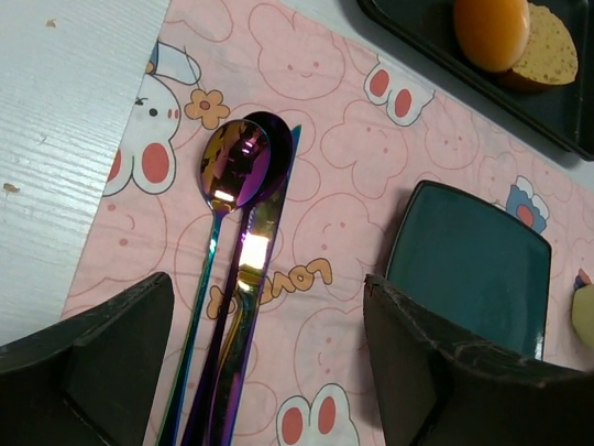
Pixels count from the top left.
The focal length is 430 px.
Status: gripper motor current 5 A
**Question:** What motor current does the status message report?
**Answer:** 5 A

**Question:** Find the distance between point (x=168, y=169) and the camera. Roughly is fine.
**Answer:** 244 millimeters

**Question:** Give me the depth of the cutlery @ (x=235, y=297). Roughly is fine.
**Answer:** 254 millimeters

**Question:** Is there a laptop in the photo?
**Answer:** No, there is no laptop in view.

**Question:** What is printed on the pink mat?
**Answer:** It has cartoon animals, including white rabbits, along with a small flower and some lettering.

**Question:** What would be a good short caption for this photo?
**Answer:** Shiny rainbow cutlery on a pink mat

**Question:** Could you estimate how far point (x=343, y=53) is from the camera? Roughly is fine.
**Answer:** 320 millimeters

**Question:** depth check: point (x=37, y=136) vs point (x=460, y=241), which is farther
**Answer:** Point (x=460, y=241)

